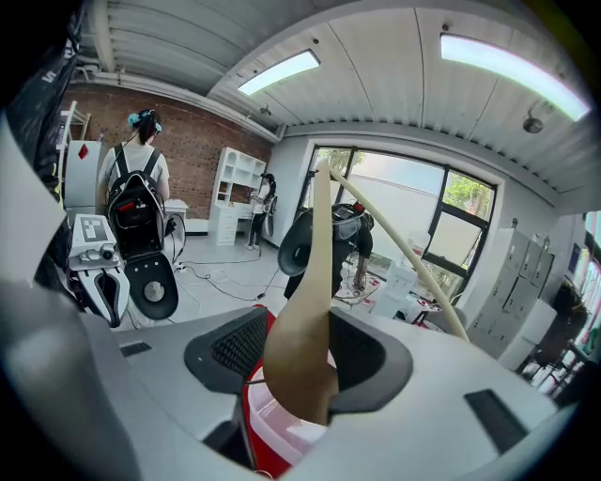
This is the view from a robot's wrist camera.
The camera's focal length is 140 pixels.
Measured from the camera, the spot at pixel 375,266 is 2.5 meters away.
The actual distance between the spot at pixel 379,313 and the spot at pixel 245,159 is close to 3.9 meters.
The direct distance between the spot at pixel 259,250 and the spot at pixel 375,266 works out to 2.4 meters.
Along the optical axis, the spot at pixel 245,159 is offset behind the spot at pixel 379,313 by 1.1 meters.
